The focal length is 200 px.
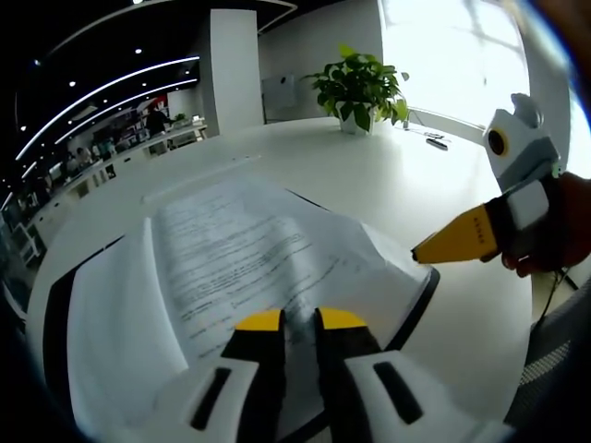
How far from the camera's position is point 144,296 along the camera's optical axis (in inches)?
4.81

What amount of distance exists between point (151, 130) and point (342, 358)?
4.732m

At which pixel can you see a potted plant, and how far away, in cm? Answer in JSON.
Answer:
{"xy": [360, 88], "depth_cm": 52.0}

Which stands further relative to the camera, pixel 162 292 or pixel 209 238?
pixel 209 238

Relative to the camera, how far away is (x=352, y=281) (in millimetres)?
136

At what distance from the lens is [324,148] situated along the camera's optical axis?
1.583 ft

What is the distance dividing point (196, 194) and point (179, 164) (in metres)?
0.288

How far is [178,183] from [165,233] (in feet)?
0.730

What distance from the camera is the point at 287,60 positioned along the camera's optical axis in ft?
7.894

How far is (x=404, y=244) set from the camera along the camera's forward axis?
17.9 cm

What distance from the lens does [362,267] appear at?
0.146 meters

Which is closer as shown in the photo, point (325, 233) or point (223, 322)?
point (223, 322)

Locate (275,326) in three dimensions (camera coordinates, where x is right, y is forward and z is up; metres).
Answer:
(-0.011, 0.087, -0.053)

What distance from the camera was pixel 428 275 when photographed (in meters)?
0.135

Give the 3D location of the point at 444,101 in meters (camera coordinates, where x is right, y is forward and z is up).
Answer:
(1.515, 1.290, 1.238)

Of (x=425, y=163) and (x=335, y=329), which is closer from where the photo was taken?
(x=335, y=329)

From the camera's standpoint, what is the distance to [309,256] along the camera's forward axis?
16.2 centimetres

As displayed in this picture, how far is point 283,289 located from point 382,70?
0.770 metres
